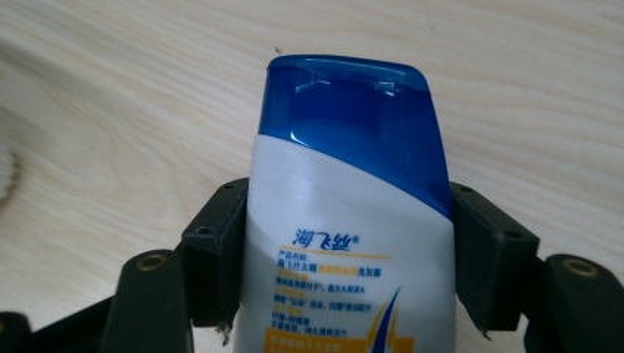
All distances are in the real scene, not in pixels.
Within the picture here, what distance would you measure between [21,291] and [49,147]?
0.07 meters

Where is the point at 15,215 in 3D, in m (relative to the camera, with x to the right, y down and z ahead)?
(-0.148, 0.020, 0.158)

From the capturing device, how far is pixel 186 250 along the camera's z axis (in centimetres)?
6.9

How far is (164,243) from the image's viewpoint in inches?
5.80

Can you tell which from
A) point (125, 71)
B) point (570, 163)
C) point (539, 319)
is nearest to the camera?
point (539, 319)

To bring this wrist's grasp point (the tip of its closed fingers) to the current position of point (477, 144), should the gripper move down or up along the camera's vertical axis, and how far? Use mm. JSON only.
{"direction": "up", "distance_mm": 21}

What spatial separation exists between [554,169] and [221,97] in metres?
0.17

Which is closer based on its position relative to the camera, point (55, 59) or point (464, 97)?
point (464, 97)

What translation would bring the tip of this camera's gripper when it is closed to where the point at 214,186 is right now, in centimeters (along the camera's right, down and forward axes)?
(-5.6, -0.2, 4.2)

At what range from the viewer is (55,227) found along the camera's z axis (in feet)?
0.51

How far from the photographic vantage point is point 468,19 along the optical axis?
6.85 inches

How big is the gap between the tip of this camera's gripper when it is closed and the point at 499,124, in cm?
9.6

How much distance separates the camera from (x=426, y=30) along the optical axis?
0.17m

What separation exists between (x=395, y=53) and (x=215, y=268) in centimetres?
14.8

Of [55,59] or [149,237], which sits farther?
[55,59]

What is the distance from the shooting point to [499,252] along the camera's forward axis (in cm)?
6.8

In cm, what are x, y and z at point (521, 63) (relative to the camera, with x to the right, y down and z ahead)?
(10.8, -5.8, 16.3)

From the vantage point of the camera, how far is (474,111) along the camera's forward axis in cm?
15.6

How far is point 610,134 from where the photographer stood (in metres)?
0.15

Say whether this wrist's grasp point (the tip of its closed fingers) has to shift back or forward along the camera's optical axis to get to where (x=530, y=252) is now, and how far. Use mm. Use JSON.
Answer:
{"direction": "back", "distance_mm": 45}

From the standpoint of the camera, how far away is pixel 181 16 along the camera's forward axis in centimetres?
19.2

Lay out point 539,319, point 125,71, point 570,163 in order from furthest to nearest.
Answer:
1. point 125,71
2. point 570,163
3. point 539,319

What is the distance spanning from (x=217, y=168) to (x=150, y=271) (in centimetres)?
9.8

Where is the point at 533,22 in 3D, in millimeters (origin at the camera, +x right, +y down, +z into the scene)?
(119, -82, 170)

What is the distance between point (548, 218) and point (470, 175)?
36 mm

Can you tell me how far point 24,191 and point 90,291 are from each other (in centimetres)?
6.7
